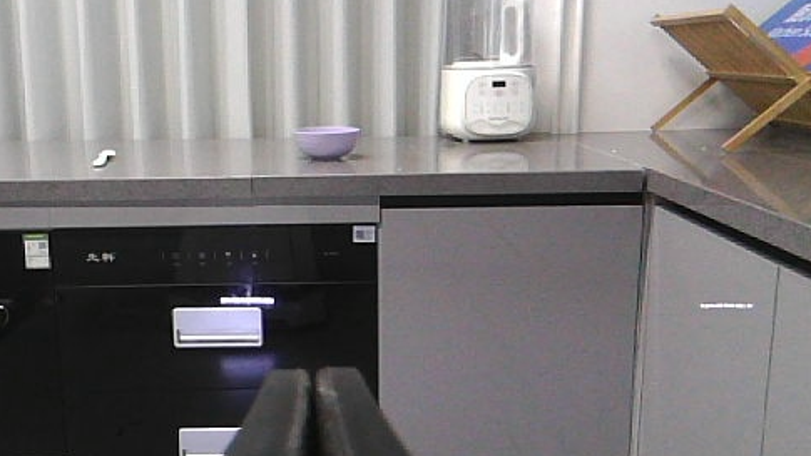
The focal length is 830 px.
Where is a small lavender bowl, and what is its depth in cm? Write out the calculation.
Location: (328, 141)
Opposite edges: (296, 143), (357, 143)
Span in pixels = 357 − 296 = 61 px
Actual span ≈ 11.7 cm
Distance from the camera = focal length × actual span / span in pixels = 830 × 11.7 / 61 = 159.2 cm
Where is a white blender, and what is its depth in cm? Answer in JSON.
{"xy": [484, 55], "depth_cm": 190.1}
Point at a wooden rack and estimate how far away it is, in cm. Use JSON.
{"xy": [759, 74], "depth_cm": 170.7}
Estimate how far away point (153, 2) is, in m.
2.045
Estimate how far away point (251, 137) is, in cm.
205.8
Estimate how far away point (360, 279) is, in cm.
150.0
